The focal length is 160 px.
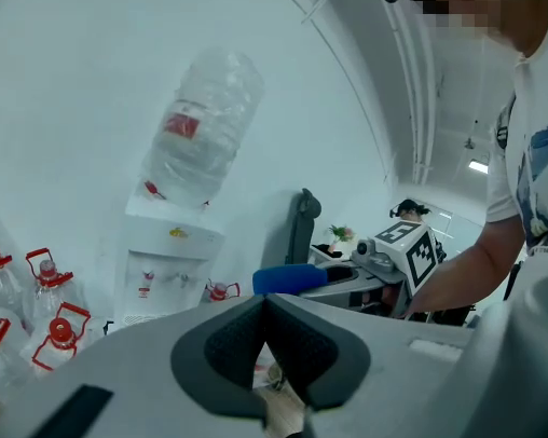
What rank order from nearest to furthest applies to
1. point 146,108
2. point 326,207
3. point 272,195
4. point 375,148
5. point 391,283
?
point 391,283 → point 146,108 → point 272,195 → point 326,207 → point 375,148

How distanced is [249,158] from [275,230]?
52.8 cm

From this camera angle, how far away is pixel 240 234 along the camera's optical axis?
935mm

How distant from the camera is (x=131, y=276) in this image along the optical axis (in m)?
0.36

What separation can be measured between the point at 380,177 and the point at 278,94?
221.2cm

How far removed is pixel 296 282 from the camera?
0.578 feet

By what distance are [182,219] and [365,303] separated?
0.45 meters

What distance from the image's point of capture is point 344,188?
1558mm

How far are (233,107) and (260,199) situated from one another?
1.872 feet

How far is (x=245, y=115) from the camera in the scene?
1.515 ft

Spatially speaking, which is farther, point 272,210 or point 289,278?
point 272,210

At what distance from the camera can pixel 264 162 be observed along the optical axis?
0.86m

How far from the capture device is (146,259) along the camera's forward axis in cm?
37.6

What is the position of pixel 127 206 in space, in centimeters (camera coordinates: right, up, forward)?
(-37.6, 2.8, 32.9)

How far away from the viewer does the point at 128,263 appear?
1.115ft

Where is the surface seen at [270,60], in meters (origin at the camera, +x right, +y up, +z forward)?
(-0.009, 0.819, 0.630)

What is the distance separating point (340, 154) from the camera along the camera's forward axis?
132.0cm

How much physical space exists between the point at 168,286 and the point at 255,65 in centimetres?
102.6

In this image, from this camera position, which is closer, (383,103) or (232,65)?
(232,65)

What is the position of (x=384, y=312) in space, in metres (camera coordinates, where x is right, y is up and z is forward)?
(0.142, -0.121, 0.173)

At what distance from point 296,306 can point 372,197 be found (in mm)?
2658

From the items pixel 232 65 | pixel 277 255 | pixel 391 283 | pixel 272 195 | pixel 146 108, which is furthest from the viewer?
pixel 277 255

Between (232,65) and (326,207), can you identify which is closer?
(232,65)
